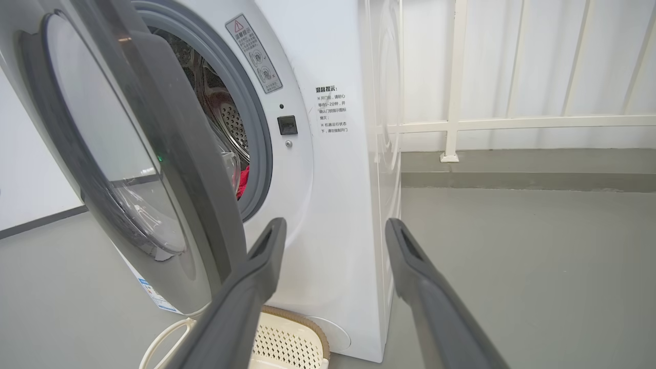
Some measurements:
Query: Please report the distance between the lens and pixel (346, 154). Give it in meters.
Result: 0.285 meters or so.
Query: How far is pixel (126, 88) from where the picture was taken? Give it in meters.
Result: The depth is 0.145 meters.
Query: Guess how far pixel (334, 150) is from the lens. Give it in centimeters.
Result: Around 28.7 centimeters.
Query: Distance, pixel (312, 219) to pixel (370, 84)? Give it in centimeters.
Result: Roughly 18.1 centimeters.
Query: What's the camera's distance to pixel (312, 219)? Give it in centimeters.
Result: Close to 34.2 centimeters.
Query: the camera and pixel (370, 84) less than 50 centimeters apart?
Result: yes
